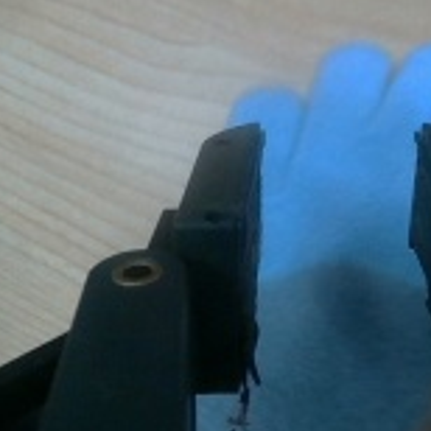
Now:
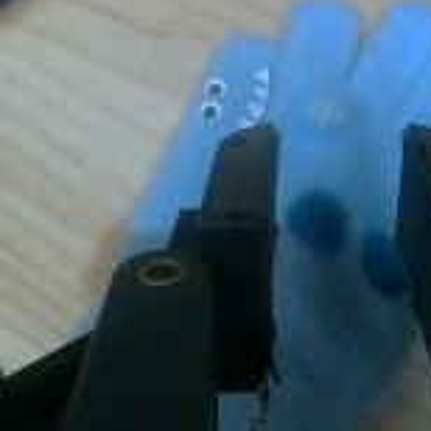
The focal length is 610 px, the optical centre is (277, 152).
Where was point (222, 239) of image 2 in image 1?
on the gripper
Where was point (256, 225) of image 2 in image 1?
on the gripper
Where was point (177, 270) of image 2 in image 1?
on the gripper
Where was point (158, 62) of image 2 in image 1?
out of view
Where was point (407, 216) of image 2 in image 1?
on the gripper
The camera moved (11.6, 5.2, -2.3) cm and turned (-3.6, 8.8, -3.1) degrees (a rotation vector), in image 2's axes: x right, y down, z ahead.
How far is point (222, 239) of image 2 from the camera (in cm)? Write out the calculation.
In image 1: it moves with the camera, so can't triangulate
Estimated depth ≈ 7.6 cm
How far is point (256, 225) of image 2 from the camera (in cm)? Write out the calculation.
In image 1: it moves with the camera, so can't triangulate
Estimated depth ≈ 7.6 cm
